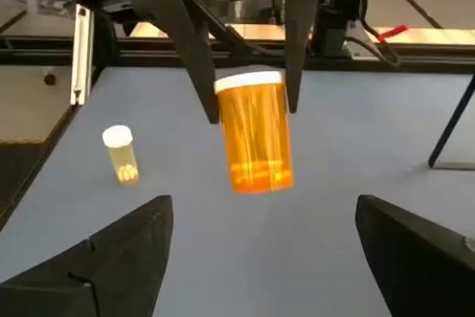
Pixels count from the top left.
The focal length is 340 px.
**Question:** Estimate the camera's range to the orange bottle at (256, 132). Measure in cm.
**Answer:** 19.0 centimeters

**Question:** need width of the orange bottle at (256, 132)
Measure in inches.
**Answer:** 1.5 inches

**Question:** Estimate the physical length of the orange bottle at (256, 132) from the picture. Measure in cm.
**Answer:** 6.7 centimeters

